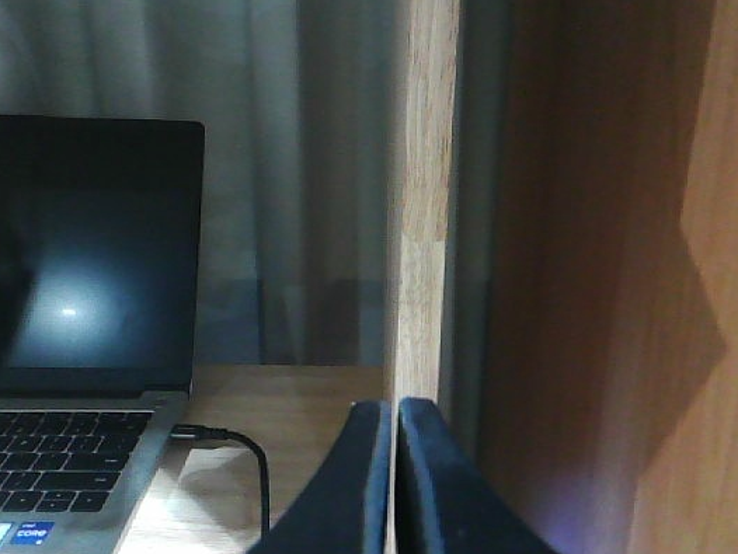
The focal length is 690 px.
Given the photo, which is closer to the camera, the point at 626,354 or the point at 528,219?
the point at 626,354

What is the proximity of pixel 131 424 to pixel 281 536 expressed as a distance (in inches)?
17.12

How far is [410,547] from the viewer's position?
0.094 m

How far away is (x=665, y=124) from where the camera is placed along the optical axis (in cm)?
34.8

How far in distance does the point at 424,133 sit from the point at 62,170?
0.411 metres

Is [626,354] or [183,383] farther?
[183,383]

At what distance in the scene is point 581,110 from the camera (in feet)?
1.520

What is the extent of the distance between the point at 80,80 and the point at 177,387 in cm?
29.5

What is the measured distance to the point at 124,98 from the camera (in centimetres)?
63.0

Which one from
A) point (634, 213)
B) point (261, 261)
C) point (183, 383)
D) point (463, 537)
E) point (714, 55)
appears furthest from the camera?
point (261, 261)

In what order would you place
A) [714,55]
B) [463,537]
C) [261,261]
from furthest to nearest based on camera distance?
[261,261] → [714,55] → [463,537]

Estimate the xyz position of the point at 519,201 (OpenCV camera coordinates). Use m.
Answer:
(0.137, -0.069, 0.629)

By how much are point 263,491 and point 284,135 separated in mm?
341

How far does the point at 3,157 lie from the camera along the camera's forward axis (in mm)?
559

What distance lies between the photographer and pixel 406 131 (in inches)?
9.47

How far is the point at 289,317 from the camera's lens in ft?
2.309

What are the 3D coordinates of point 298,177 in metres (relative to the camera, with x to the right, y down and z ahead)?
(-0.068, -0.096, 0.671)

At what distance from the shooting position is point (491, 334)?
72.3 centimetres

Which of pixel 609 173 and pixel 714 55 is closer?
pixel 714 55

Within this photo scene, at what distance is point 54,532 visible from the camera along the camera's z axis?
1.223 feet

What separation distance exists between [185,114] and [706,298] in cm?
47.8

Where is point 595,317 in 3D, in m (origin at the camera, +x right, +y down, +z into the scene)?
(0.143, 0.026, 0.436)

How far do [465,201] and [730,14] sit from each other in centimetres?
40.8
